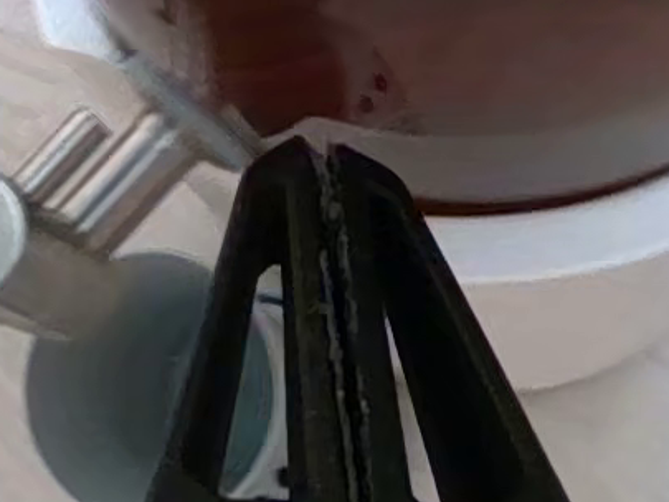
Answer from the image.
- Taking the spot at pixel 63,296 as the reference, how far behind it is the spot at pixel 14,499 in depth? [centimetres] Digits only.
= 24
- Where along the depth axis is the spot at pixel 5,28, counting from the camera? [centimetres] Digits only.
= 50
- How far does the spot at pixel 78,253 lie from the point of view of this shot? [centimetres] Digits only.
= 21
